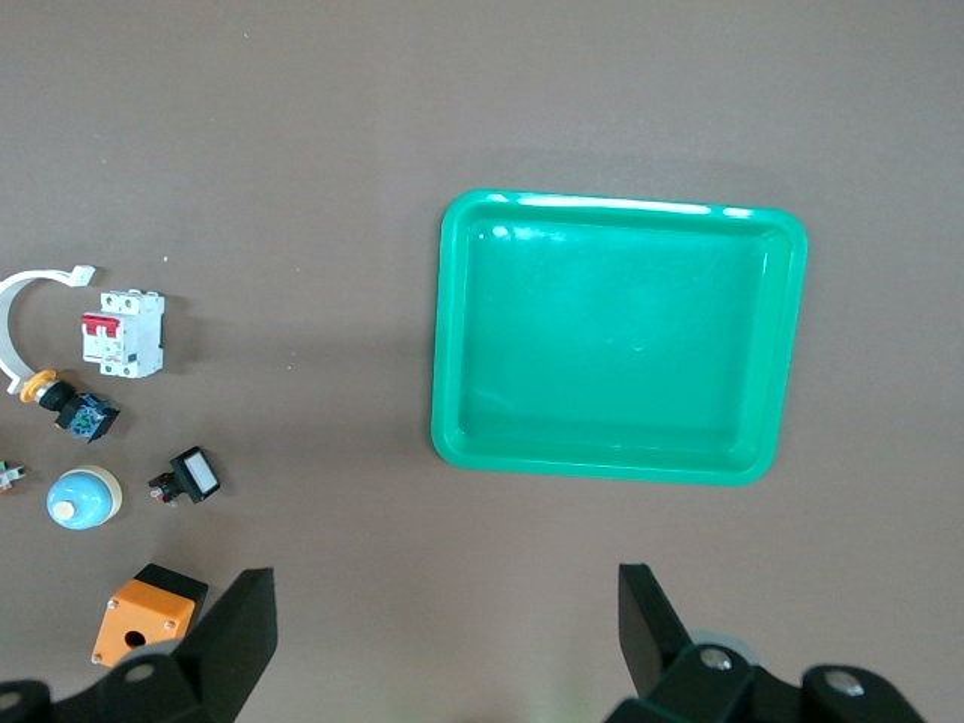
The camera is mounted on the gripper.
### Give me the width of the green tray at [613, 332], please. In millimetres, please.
334

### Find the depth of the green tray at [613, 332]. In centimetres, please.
56.9

